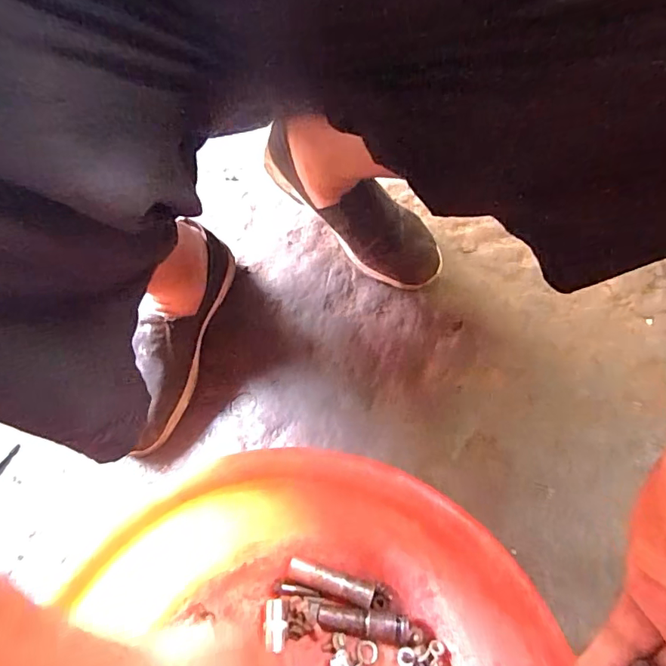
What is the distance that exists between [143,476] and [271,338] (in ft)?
0.698

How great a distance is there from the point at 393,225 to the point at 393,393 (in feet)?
0.704

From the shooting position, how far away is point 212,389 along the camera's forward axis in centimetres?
57.2

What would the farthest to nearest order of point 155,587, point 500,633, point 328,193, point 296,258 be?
point 296,258, point 328,193, point 155,587, point 500,633

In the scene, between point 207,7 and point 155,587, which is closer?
point 207,7

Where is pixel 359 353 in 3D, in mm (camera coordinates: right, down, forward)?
(31, 25, 581)

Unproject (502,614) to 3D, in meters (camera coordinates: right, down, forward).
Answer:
(0.118, 0.197, 0.341)

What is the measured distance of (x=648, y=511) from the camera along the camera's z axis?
0.219 m

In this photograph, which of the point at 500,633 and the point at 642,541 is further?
the point at 500,633

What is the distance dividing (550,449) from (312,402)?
0.250 metres

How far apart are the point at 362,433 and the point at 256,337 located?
180 millimetres

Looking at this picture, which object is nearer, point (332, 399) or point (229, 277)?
point (332, 399)

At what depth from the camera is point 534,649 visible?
0.319 m

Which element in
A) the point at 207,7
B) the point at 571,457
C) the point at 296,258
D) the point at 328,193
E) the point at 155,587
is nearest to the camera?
the point at 207,7

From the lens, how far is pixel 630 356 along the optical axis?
55.3 centimetres

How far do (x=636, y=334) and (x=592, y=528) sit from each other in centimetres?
23.3

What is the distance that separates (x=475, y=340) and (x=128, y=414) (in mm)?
400

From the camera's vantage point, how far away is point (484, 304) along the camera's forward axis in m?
0.611

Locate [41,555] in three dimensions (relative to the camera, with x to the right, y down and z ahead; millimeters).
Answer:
(-286, 218, 463)

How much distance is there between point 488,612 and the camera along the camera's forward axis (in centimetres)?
35.5

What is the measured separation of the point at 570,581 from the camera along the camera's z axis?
0.436m

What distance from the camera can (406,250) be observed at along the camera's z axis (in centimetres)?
62.4

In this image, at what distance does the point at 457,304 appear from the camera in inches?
24.11
